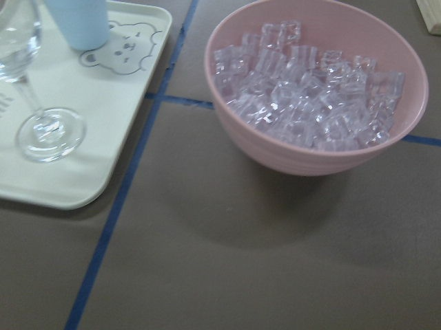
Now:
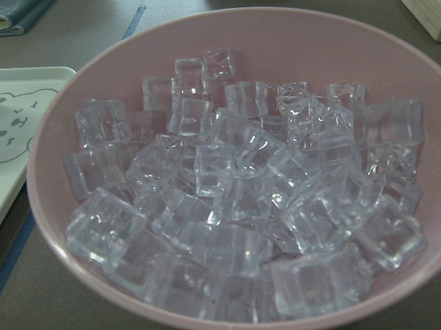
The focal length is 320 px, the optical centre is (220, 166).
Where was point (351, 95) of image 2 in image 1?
[367, 65]
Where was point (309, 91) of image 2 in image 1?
[342, 57]
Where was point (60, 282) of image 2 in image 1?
[180, 150]
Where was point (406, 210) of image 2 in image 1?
[384, 129]
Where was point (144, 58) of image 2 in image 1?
[248, 21]
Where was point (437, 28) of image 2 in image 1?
[432, 23]
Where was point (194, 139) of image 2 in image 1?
[271, 77]
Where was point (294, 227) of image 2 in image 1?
[327, 130]
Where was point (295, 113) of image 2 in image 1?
[332, 70]
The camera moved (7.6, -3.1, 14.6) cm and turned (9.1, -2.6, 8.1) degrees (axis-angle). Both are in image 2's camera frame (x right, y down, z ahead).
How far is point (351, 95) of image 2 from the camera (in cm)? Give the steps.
In image 1: (367, 65)
Lens distortion: small
Corrected for the turn = (367, 65) rotated by (-9.1, 2.6, -8.1) degrees = (366, 97)
Disparity in x = 366 - 351 = 15 px
Pixels from centre = 366 - 220 = 146 px
Depth = (focal length * move right - pixels from centre * move ahead) / disparity = (320 * 7.6 - 146 * 14.6) / 15 = (2432 - 2131.6) / 15 = 300.4 / 15 = 20.0 cm
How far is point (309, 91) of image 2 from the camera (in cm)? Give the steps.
In image 1: (342, 57)
Lens distortion: small
Corrected for the turn = (342, 57) rotated by (-9.1, 2.6, -8.1) degrees = (340, 93)
Disparity in x = 340 - 309 = 31 px
Pixels from centre = 340 - 220 = 120 px
Depth = (focal length * move right - pixels from centre * move ahead) / disparity = (320 * 7.6 - 120 * 14.6) / 31 = (2432 - 1752) / 31 = 680 / 31 = 21.9 cm
